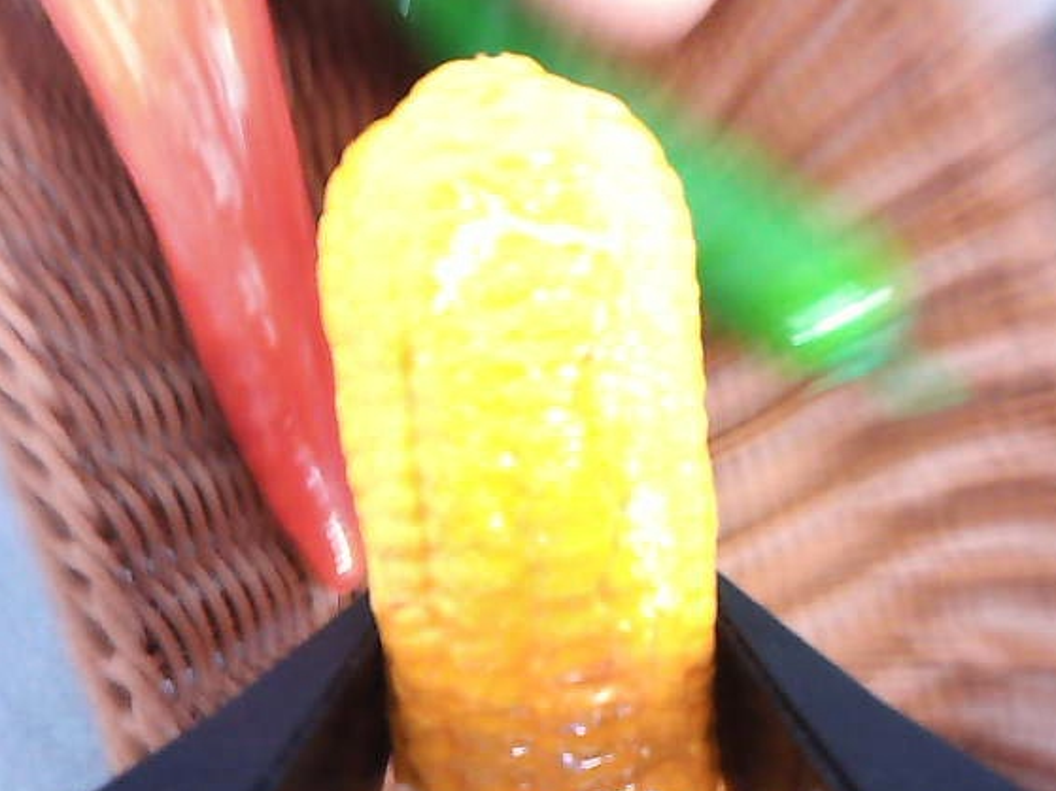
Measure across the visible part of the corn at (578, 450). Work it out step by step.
Actual size: about 4.1 cm
Endpoints: (350, 468), (704, 441)
Size in the image = sqrt((704 - 350)^2 + (468 - 441)^2) = 355 px
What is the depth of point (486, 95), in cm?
9.6
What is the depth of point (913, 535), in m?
0.211
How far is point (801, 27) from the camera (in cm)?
19.8
